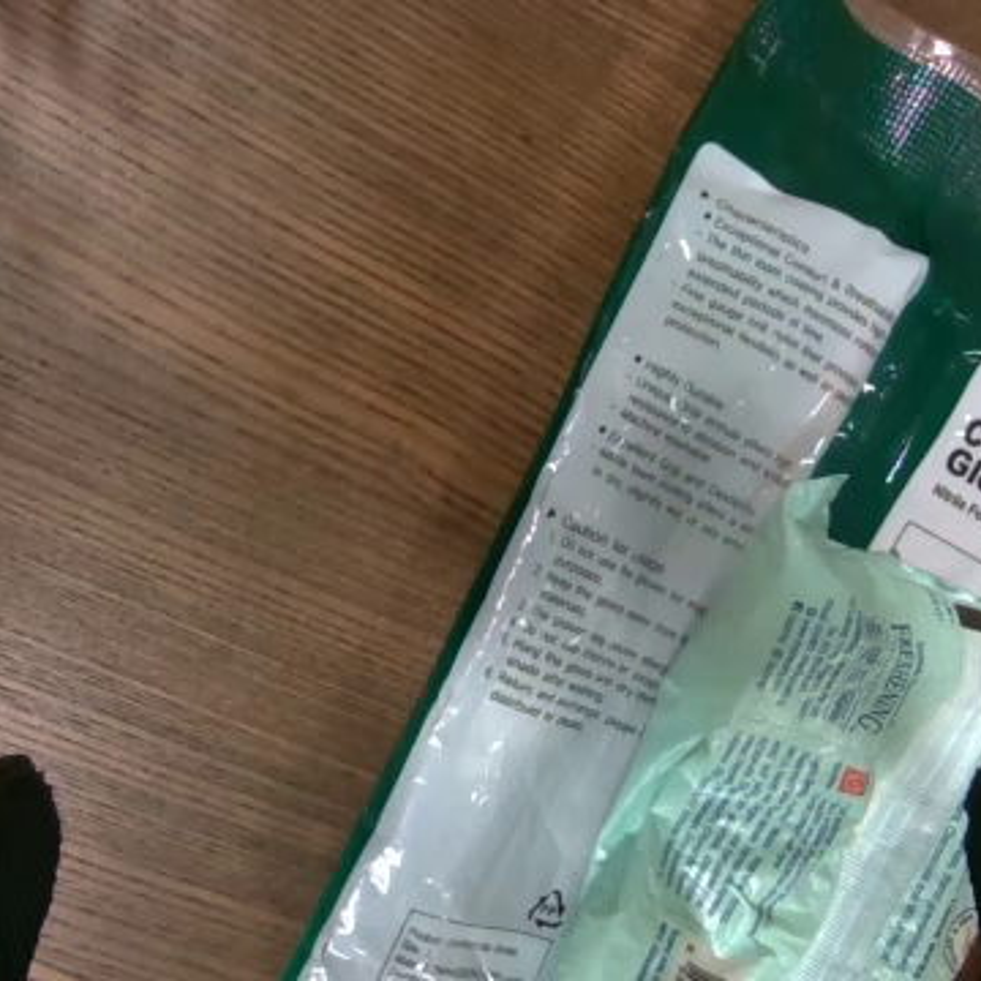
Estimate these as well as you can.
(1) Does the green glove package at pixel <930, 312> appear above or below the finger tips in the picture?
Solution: above
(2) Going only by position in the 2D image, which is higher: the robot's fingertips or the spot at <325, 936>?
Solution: the robot's fingertips
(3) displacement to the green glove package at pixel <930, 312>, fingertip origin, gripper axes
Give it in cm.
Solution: 8.4 cm to the right, then 2.6 cm up, then 10.7 cm forward
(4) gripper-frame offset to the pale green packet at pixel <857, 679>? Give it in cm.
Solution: 5.8 cm to the right, then 2.3 cm down, then 5.1 cm forward
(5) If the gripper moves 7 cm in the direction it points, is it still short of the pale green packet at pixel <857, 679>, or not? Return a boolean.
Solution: false
